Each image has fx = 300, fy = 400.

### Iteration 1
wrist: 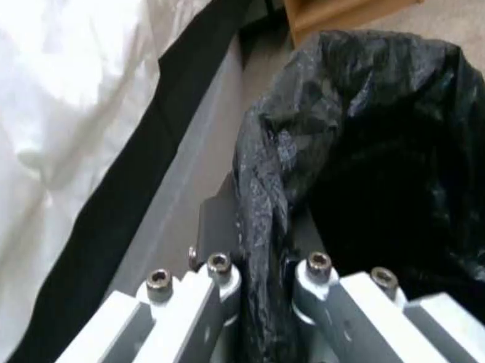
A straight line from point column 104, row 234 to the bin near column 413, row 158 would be 32.6 cm long.
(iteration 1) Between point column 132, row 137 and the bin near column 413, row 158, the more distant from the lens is point column 132, row 137.

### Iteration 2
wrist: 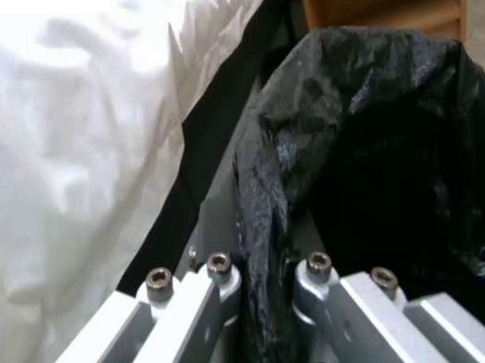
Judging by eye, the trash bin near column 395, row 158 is 16.6 cm from the camera.
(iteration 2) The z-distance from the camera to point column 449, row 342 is 7.3 cm.
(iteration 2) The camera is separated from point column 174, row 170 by 34.4 cm.
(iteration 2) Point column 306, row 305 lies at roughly 9.2 cm from the camera.
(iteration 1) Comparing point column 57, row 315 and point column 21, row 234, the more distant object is point column 57, row 315.
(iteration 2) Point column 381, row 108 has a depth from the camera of 14.4 cm.
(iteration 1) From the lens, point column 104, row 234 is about 35.6 cm away.
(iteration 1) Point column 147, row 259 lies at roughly 40.2 cm from the camera.
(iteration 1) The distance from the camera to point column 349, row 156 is 16.2 cm.
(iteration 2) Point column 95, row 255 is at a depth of 24.9 cm.
